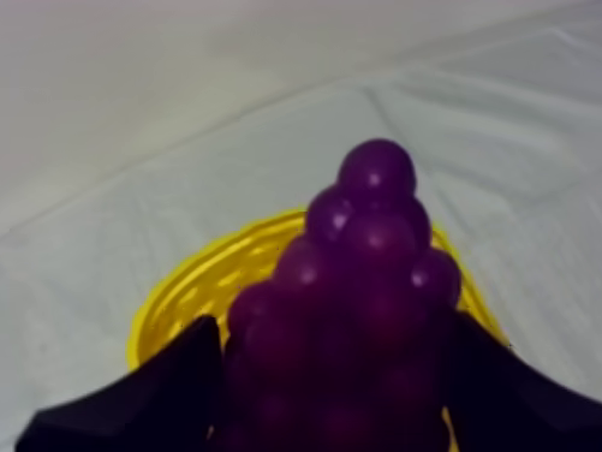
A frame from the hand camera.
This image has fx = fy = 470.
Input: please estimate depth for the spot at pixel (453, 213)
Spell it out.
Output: thirty-six centimetres
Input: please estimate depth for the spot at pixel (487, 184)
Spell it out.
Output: thirty-seven centimetres
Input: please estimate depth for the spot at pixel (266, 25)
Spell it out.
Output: thirty-eight centimetres
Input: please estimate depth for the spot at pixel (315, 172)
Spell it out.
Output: forty centimetres
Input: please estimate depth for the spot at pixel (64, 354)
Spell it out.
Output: thirty-four centimetres
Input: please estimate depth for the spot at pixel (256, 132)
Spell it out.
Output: forty-three centimetres
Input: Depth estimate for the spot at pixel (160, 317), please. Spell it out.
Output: twenty-four centimetres
